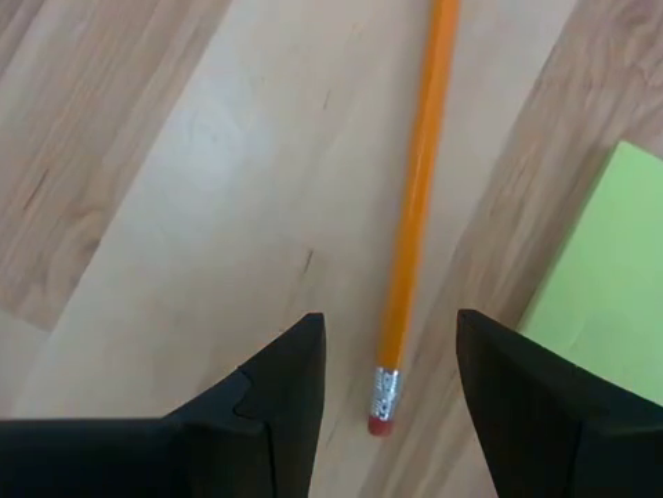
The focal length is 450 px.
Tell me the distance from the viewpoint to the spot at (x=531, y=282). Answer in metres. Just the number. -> 0.130
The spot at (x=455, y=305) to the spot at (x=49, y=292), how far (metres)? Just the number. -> 0.115
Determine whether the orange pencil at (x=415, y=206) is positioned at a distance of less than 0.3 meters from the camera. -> yes
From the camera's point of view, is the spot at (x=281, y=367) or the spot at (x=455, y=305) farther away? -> spot at (x=455, y=305)
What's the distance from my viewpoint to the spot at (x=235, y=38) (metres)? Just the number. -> 0.127
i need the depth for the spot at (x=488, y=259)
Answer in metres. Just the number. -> 0.130
